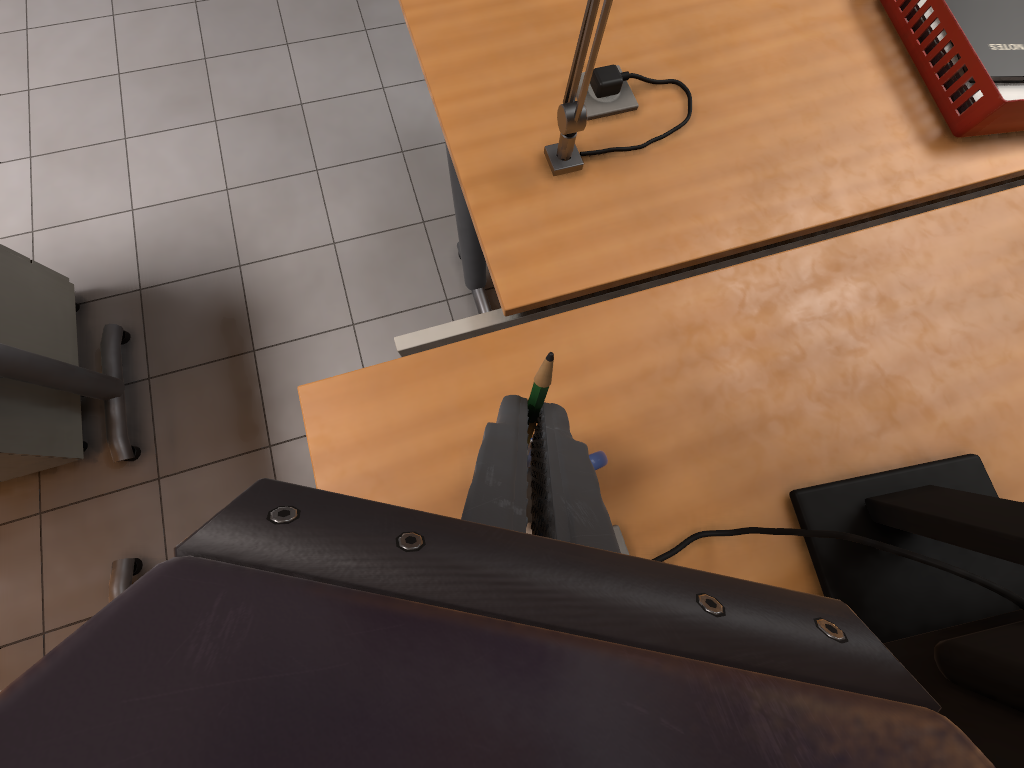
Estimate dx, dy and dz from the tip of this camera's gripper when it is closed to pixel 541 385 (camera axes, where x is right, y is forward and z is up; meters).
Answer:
(0.004, -0.021, 0.018)

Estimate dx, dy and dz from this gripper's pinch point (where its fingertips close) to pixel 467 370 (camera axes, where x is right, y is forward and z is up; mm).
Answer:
(-57, 260, 33)

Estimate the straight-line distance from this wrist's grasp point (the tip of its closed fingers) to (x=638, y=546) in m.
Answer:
0.291

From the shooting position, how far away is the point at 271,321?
4.063 feet

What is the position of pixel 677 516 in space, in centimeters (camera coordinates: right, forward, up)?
(17.1, 41.5, -13.7)

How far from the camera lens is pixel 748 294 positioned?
48.5cm

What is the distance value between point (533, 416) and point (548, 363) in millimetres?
32

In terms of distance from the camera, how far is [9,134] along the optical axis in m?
1.370

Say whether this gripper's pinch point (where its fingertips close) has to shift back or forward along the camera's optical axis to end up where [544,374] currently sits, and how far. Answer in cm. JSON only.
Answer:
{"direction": "back", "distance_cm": 2.4}

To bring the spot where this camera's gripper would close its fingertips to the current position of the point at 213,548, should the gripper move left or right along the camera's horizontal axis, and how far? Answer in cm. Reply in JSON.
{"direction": "left", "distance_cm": 4.9}

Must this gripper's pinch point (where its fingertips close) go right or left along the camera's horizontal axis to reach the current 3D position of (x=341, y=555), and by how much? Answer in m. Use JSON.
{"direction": "left", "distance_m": 0.033}

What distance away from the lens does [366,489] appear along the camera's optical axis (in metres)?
0.408

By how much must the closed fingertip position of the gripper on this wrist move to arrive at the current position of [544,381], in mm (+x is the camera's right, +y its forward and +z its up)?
(5, -22, 19)

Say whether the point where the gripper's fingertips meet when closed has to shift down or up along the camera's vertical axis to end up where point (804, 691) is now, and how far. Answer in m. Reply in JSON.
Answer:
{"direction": "down", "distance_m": 0.023}

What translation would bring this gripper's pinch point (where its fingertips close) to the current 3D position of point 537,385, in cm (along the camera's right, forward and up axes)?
(0.2, -1.9, 1.8)

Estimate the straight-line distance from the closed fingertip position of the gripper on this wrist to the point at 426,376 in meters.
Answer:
0.278

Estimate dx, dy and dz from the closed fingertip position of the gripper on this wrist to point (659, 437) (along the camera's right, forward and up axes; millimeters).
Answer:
(152, 250, -40)

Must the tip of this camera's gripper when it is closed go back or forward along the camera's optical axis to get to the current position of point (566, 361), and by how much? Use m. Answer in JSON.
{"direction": "forward", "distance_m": 0.268}
